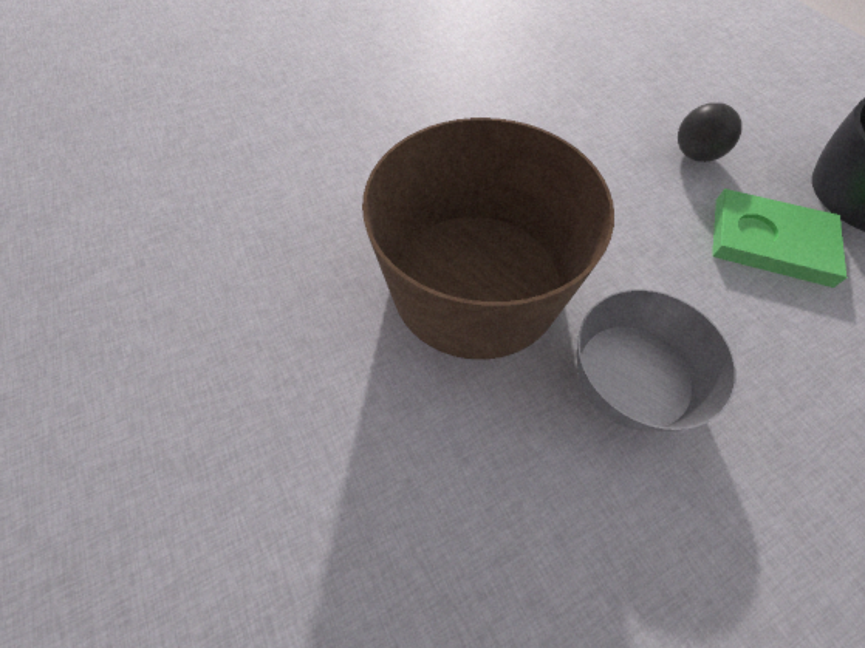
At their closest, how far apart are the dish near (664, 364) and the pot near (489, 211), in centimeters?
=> 1.2 centimetres
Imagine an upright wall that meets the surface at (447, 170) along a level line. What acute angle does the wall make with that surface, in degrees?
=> 7°
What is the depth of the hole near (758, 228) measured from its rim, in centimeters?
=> 0.4 centimetres
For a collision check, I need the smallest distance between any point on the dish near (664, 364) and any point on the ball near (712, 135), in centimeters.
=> 15.2 centimetres
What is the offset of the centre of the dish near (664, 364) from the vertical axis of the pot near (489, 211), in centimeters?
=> 11.4 centimetres
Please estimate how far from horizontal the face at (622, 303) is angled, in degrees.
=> 77°
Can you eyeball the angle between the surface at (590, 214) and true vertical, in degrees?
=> 6°
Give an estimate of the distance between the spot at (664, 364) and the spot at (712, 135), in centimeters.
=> 18.4 centimetres
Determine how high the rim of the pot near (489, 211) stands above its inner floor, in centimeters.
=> 7.6 centimetres
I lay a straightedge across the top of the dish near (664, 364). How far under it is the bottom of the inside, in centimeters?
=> 3.0 centimetres
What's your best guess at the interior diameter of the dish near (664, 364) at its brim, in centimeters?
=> 8.0 centimetres
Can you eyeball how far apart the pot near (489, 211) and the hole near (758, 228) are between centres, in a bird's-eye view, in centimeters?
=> 19.9 centimetres
